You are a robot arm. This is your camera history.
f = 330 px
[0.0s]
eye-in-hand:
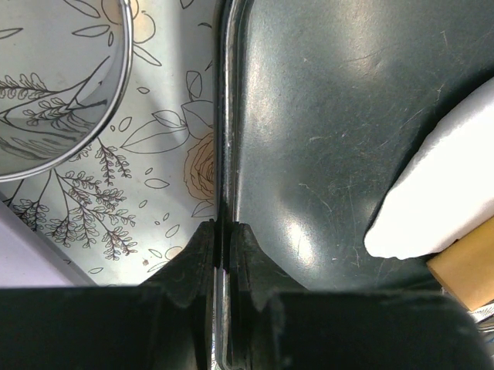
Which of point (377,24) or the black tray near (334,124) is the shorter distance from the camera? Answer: point (377,24)
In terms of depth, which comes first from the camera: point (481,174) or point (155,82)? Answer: point (155,82)
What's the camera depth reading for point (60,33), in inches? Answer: 3.8 inches
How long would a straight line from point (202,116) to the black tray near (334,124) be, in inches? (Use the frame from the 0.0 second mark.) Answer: 2.4 inches
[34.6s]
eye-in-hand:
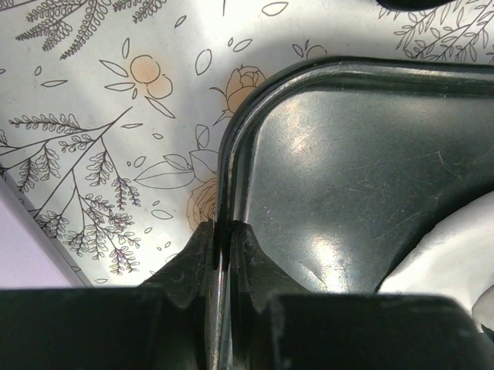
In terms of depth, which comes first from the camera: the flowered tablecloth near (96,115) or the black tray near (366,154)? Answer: the flowered tablecloth
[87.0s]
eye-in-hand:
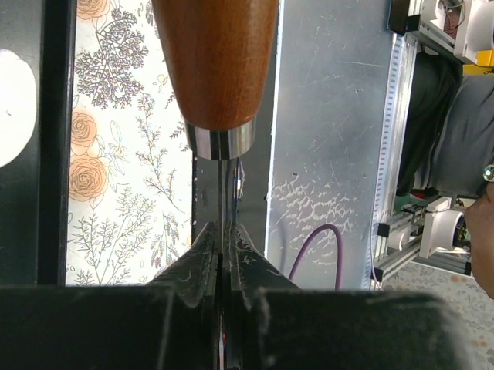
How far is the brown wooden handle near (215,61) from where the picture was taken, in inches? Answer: 2.8 inches
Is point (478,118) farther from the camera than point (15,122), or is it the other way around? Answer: point (478,118)
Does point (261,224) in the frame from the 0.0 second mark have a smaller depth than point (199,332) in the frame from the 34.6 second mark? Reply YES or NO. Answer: NO
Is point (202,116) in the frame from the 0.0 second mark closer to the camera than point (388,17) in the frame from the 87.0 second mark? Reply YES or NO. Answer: YES
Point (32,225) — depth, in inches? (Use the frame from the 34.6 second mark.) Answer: 5.6 inches
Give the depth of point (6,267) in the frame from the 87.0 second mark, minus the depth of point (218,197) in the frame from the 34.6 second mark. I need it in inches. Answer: 4.0 inches
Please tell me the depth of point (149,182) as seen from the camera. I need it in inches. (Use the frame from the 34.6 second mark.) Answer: 5.6 inches
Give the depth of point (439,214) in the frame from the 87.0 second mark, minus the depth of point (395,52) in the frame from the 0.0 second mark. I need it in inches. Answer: 30.0 inches
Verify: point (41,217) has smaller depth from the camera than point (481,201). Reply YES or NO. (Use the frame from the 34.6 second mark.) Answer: YES
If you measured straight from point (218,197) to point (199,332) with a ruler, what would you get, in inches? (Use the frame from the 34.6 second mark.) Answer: 3.6 inches
